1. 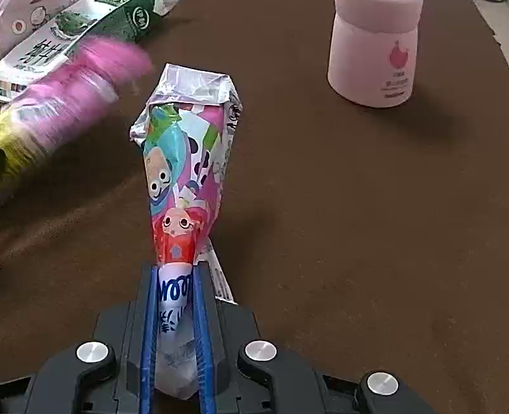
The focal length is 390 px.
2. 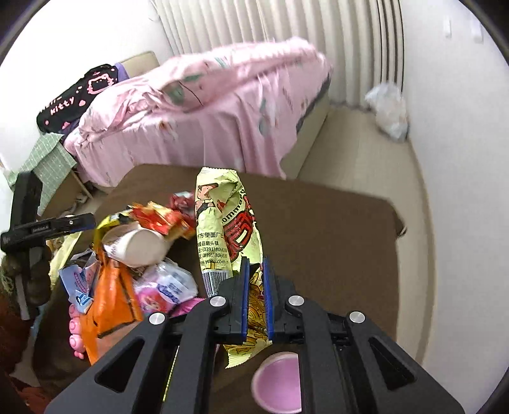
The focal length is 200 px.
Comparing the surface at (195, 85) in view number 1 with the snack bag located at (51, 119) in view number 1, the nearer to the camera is the surface at (195, 85) in view number 1.
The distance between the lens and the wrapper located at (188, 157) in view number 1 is 13 cm.
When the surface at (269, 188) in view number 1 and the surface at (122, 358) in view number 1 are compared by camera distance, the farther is the surface at (269, 188) in view number 1.
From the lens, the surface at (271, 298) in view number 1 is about 15 cm away.
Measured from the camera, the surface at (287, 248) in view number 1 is 16 cm away.
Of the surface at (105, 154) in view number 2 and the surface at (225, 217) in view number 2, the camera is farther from the surface at (105, 154) in view number 2.
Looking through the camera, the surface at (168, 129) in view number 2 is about 43 cm away.
